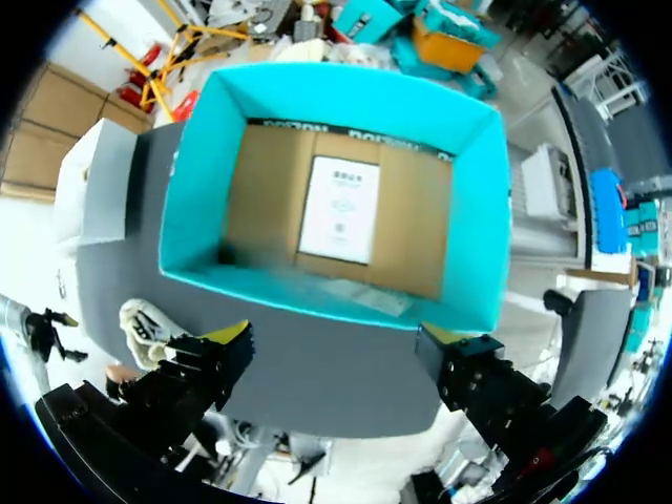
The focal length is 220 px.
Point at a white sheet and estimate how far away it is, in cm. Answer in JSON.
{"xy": [341, 211], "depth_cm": 35.0}
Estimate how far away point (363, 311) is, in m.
0.219
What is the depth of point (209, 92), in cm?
21.1
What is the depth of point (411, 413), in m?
0.355
